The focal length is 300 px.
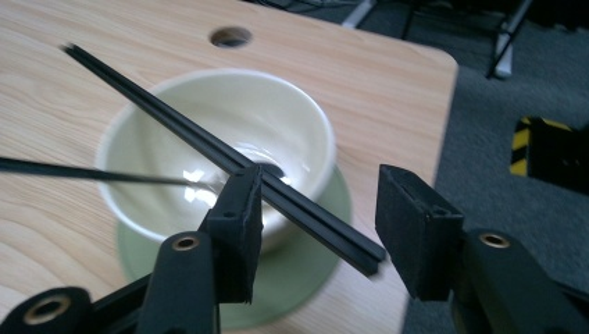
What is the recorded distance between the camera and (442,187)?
1.03m

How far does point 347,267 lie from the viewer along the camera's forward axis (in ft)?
0.63

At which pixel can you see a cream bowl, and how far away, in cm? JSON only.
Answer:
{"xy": [210, 117], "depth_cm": 20.9}

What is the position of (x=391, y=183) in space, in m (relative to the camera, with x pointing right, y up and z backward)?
(0.028, -0.004, -0.086)

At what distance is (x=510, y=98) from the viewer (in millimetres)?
1320

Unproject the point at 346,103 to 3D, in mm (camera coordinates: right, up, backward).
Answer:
(51, 61, -289)

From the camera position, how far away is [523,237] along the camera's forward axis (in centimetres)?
92.4

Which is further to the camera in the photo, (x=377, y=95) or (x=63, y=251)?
(x=377, y=95)

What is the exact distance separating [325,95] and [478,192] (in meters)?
0.95

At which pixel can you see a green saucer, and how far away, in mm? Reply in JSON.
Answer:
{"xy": [306, 272], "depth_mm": 188}

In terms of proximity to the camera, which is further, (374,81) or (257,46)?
(257,46)

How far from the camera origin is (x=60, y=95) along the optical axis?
284 millimetres

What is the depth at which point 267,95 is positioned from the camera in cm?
20.0

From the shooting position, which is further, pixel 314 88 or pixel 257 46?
pixel 257 46

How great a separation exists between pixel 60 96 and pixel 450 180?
3.581 feet

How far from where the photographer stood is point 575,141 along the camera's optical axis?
1164 mm

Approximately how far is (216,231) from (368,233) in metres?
0.16

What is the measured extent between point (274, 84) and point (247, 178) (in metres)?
0.12

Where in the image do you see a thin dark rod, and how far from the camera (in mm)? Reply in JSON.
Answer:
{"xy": [85, 173], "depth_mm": 137}

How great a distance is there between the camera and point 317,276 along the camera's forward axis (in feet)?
0.61
